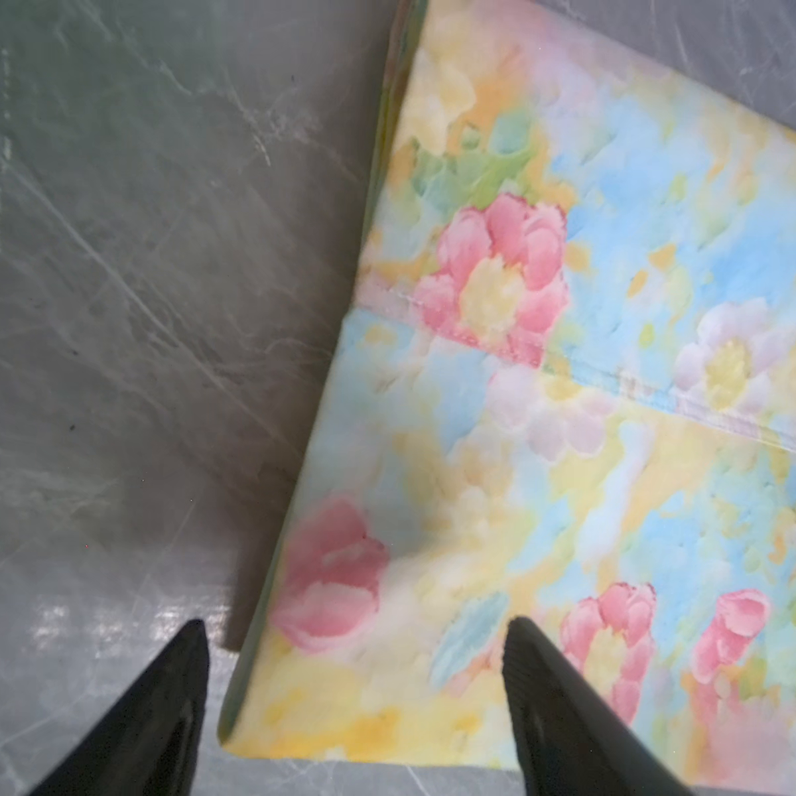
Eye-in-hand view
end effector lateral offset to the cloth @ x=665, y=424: 0.090 m to the right
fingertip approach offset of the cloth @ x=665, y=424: 0.052 m
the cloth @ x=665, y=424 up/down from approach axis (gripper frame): 0.020 m up
